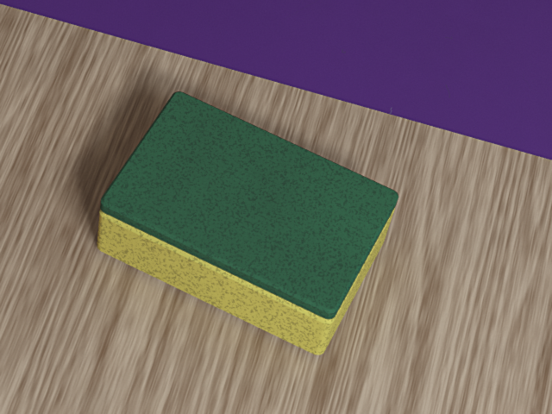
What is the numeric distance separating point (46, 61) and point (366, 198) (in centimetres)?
14.5

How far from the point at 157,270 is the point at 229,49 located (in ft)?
0.38

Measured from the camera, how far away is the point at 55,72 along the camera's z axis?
0.66 meters

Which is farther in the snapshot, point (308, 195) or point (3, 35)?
point (3, 35)

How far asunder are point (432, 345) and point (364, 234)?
5.0 cm

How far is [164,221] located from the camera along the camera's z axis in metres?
0.59

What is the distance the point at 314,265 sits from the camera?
23.10 inches

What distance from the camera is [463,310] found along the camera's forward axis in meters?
0.62

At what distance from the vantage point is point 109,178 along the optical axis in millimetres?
635

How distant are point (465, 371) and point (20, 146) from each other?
185 mm

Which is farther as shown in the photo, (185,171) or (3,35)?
(3,35)

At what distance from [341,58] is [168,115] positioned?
0.10 m

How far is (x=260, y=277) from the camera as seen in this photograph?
58.1 centimetres

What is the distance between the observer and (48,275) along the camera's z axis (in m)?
0.61

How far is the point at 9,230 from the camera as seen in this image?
616 millimetres

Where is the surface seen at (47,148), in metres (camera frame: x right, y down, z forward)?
(-0.086, -0.022, 0.639)

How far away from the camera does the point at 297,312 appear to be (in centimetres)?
58.6

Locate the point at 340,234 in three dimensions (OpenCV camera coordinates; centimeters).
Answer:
(2.2, 1.0, 59.6)

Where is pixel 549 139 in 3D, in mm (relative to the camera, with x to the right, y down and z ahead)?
(109, -27, 675)

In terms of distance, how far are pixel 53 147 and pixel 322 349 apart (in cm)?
13.0
